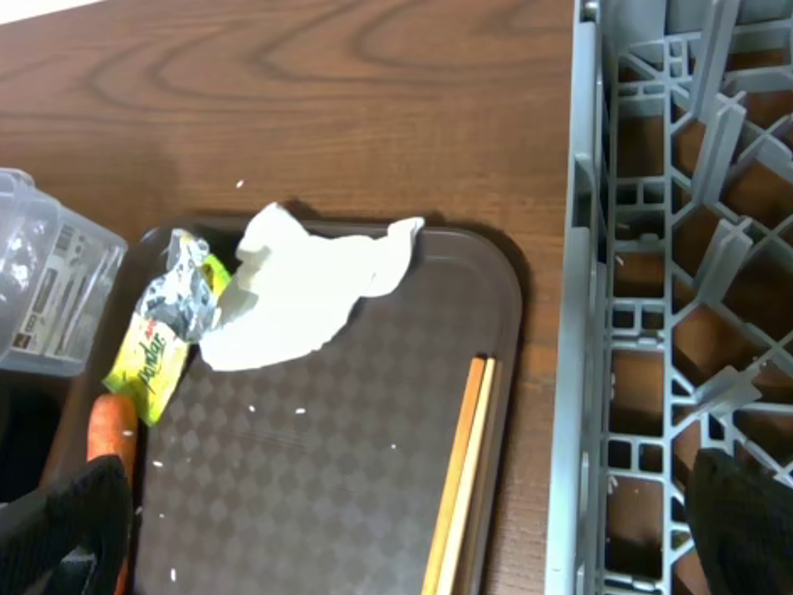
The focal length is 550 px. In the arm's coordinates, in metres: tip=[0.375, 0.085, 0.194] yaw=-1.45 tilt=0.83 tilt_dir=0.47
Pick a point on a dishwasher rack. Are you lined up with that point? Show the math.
Dishwasher rack: at (667, 74)
Where the gripper would land, going straight down: (552, 493)
Error right in the image ≈ 0.082 m
Error up in the image ≈ 0.216 m
Image right, in the arm's axes = (cos(yaw), sin(yaw)) = (cos(-1.45), sin(-1.45)) = (0.121, -0.993)
Image up, in the arm's axes = (-sin(yaw), cos(yaw)) = (0.993, 0.121)
Move = error right × image right + error up × image up = 0.082 × (0.121, -0.993) + 0.216 × (0.993, 0.121) = (0.224, -0.055) m
Goal = tip + move = (0.375, 0.085) + (0.224, -0.055) = (0.599, 0.030) m
Length of the move = √(0.224² + (-0.055)²) = 0.231 m
Lined up (within 0.02 m)? 0.231 ≥ 0.02, so no
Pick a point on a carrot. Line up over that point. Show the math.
Carrot: at (115, 421)
Where the gripper would land, going straight down: (552, 493)
Error right in the image ≈ -0.270 m
Error up in the image ≈ 0.041 m
Image right, in the arm's axes = (cos(yaw), sin(yaw)) = (cos(-1.45), sin(-1.45)) = (0.121, -0.993)
Image up, in the arm's axes = (-sin(yaw), cos(yaw)) = (0.993, 0.121)
Move = error right × image right + error up × image up = -0.270 × (0.121, -0.993) + 0.041 × (0.993, 0.121) = (0.008, 0.273) m
Goal = tip + move = (0.375, 0.085) + (0.008, 0.273) = (0.383, 0.358) m
Length of the move = √(0.008² + 0.273²) = 0.273 m
Lined up before moving (within 0.02 m)? 0.273 ≥ 0.02, so no
